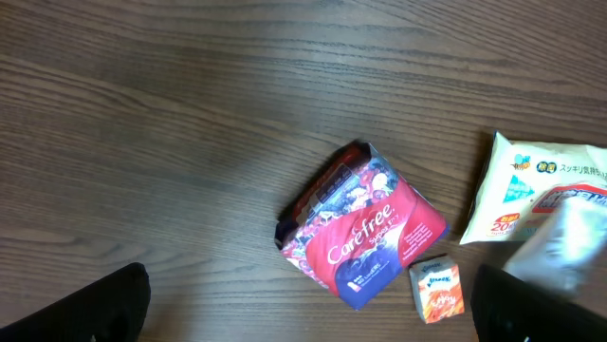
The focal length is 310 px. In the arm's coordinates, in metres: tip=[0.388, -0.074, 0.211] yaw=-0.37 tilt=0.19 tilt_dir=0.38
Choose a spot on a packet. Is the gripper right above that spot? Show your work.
Packet: pixel (361, 223)
Where the gripper would land: (272, 134)
Offset right in the image ≈ 0.075 m
Offset up in the image ≈ -0.070 m
Image right, in the arm's axes = (cos(yaw), sin(yaw)) = (cos(-0.37), sin(-0.37)) = (0.932, -0.362)
Image up, in the arm's axes = (-sin(yaw), cos(yaw)) = (0.362, 0.932)
Move = offset right * image right + offset up * image up = 0.075 * (0.932, -0.362) + (-0.070) * (0.362, 0.932) = (0.045, -0.092) m
New position = tip + move = (0.388, -0.074) + (0.045, -0.092) = (0.433, -0.166) m
Distance to move = sqrt(0.045^2 + (-0.092)^2) = 0.102 m
Lined up (within 0.02 m)? 0.102 >= 0.02, so no
